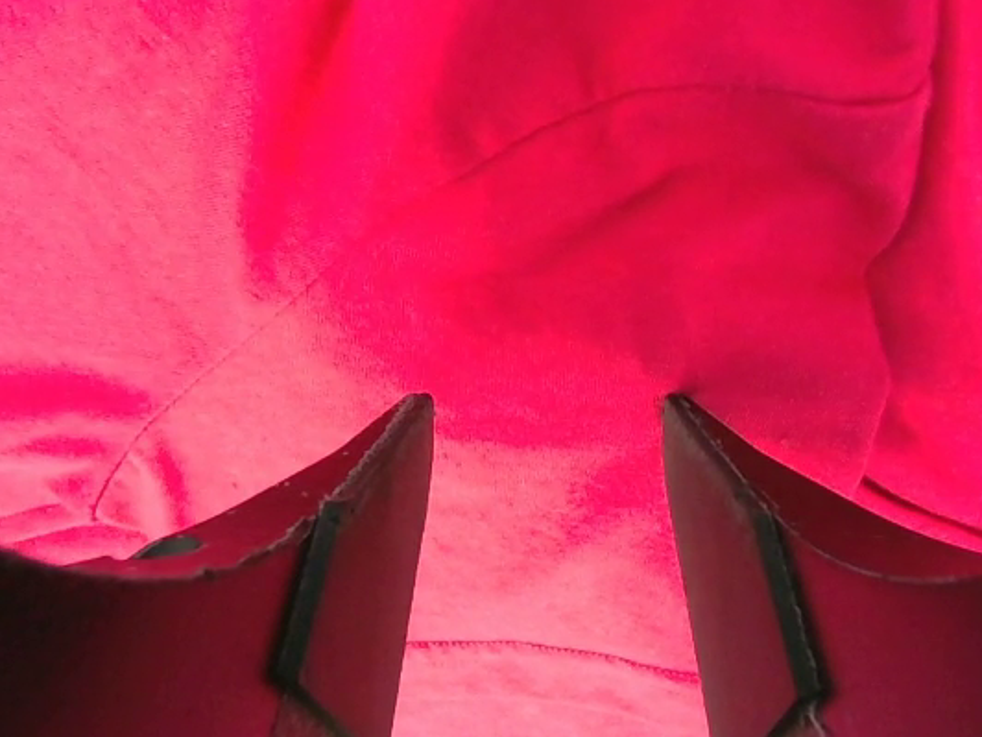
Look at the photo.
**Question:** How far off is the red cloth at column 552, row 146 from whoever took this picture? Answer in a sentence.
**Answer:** In this image, the depth of the red cloth is roughly 5.0 inches.

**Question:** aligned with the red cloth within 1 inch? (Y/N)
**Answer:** N

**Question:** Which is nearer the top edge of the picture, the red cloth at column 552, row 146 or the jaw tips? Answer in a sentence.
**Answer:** The red cloth at column 552, row 146 is nearer the top of the picture than the jaw tips.

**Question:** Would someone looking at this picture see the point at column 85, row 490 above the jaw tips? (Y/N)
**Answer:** N.

